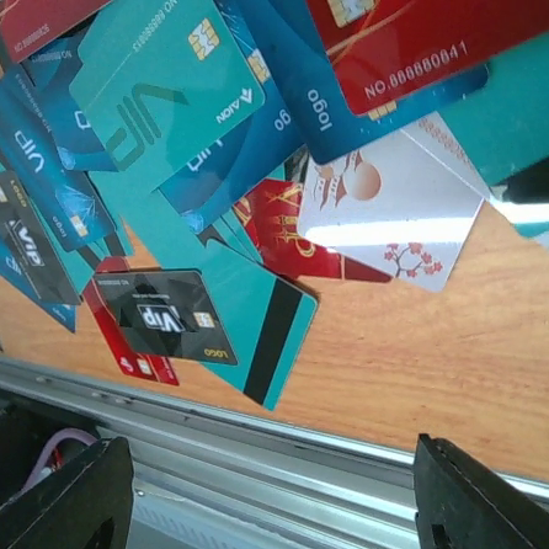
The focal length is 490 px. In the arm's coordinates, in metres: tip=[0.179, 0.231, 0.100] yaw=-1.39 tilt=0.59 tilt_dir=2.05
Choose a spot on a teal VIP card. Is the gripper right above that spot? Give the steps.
Teal VIP card: pixel (163, 91)
Spot straight below the gripper: (420, 264)
Gap right in the picture ≈ -0.099 m
Gap up in the picture ≈ 0.042 m
Picture right, in the arm's axes = (cos(yaw), sin(yaw)) = (cos(-1.39), sin(-1.39)) = (0.180, -0.984)
Picture up, in the arm's axes = (-sin(yaw), cos(yaw)) = (0.984, 0.180)
Move = gap right · picture right + gap up · picture up = -0.099 · (0.180, -0.984) + 0.042 · (0.984, 0.180) = (0.024, 0.105) m
Target = tip + move = (0.179, 0.231) + (0.024, 0.105) = (0.203, 0.336) m
Distance to move = √(0.024² + 0.105²) = 0.108 m
Lined up (within 0.02 m)? 0.108 ≥ 0.02, so no
